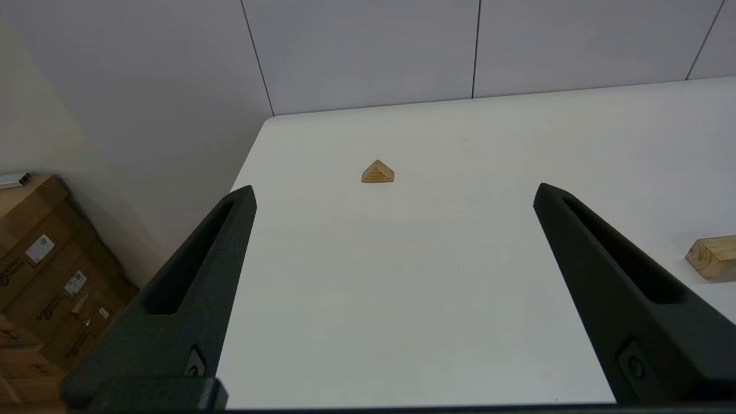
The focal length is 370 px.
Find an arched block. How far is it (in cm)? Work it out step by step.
Position in the image: (713, 257)
Edges: (710, 238), (710, 280)
Size in pixels = 280 - 238 = 42 px
True size: about 4.1 cm
Depth = focal length * true size / size in pixels = 370 * 4.1 / 42 = 36.1 cm
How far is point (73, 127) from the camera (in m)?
0.824
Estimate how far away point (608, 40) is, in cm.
65.4
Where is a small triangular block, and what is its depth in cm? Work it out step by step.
Position in the image: (378, 172)
Edges: (364, 171), (393, 171)
Size in pixels = 393 - 364 = 29 px
True size: about 4.2 cm
Depth = focal length * true size / size in pixels = 370 * 4.2 / 29 = 53.6 cm
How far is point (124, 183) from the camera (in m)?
0.886
